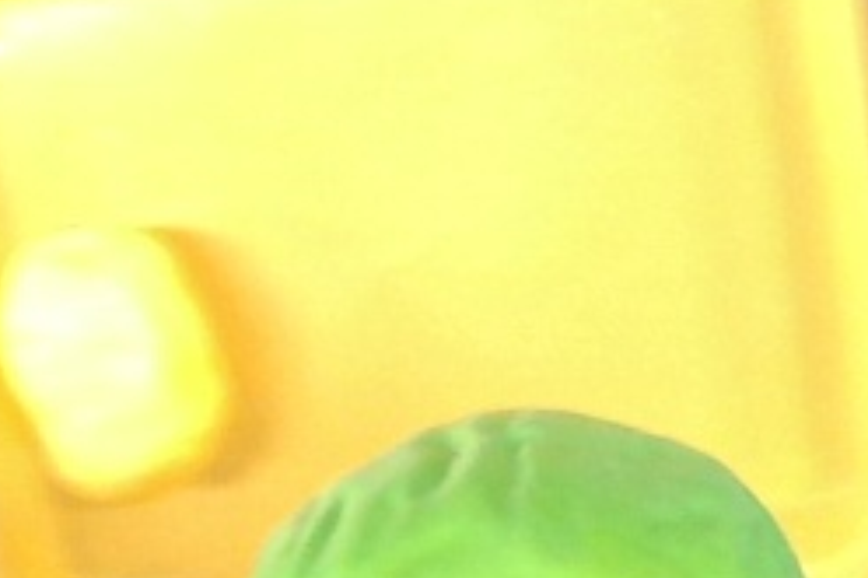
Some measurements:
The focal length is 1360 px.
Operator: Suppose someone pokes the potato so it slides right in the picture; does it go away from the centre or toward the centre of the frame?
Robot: toward the centre
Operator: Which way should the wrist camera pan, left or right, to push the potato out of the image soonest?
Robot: right
